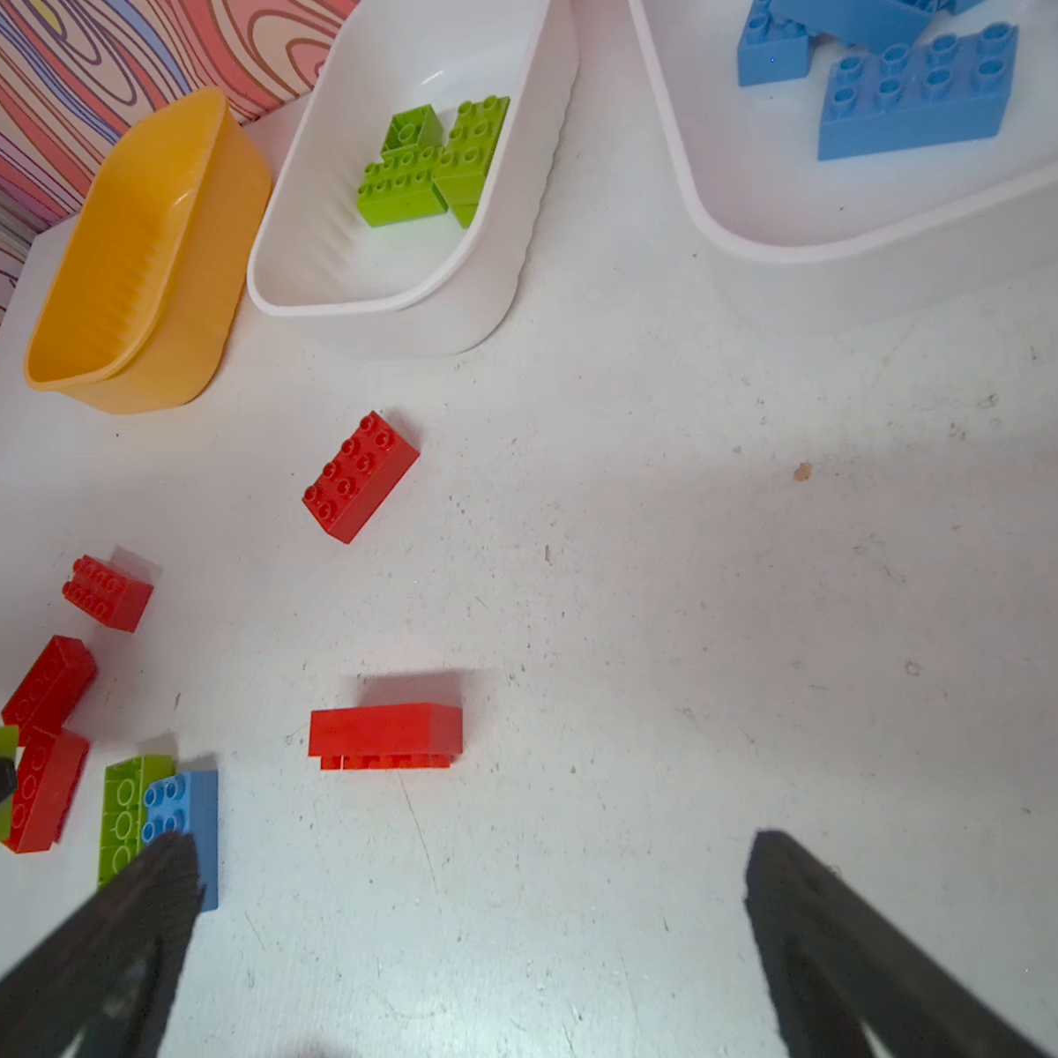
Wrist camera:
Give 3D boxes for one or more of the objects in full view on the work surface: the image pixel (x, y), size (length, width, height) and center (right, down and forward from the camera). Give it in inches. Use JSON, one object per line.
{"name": "red toy brick", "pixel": [422, 734], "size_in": [2.5, 0.9, 1.3], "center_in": [-2.5, 3.5, 10.4]}
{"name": "red toy brick", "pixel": [368, 465], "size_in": [2.5, 1.3, 0.9], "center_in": [-3.6, -1.0, 12.8]}

